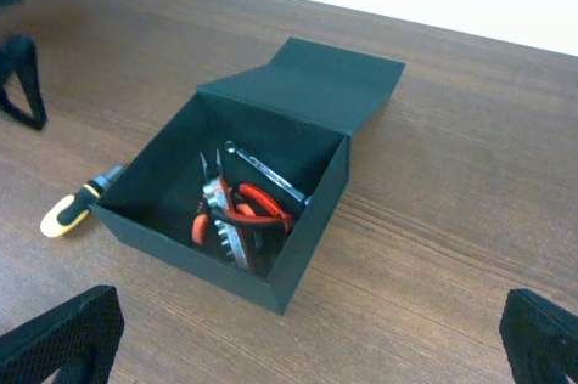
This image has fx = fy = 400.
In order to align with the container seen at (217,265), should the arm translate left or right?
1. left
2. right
1
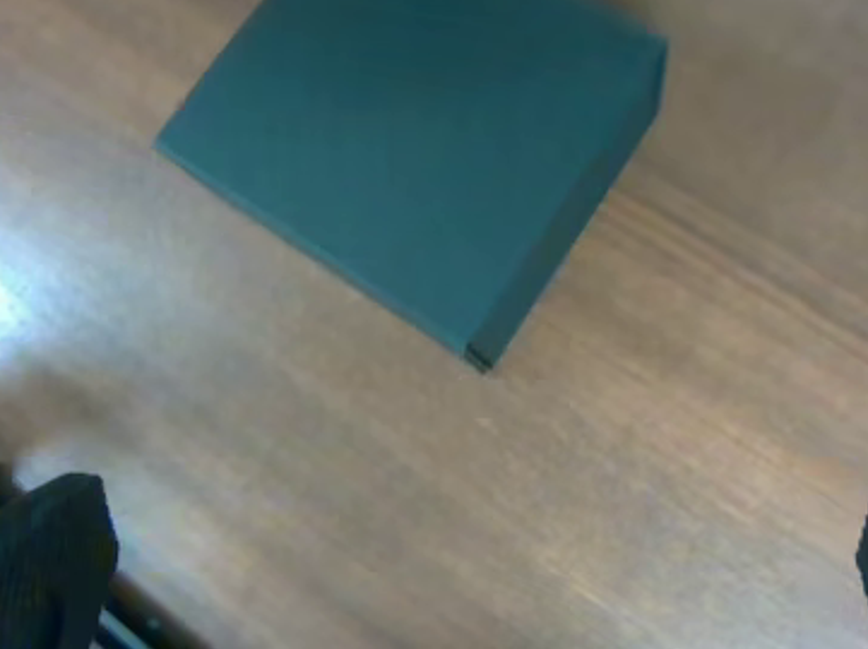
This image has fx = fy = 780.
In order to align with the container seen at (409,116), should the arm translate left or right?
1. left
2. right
1
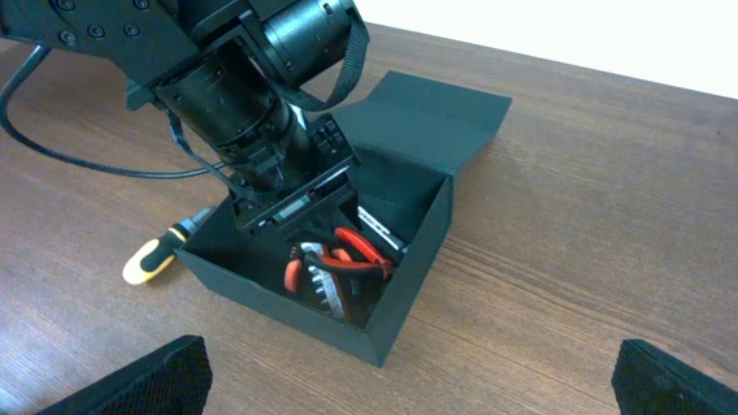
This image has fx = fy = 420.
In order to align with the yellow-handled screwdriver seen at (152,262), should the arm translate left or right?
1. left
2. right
1
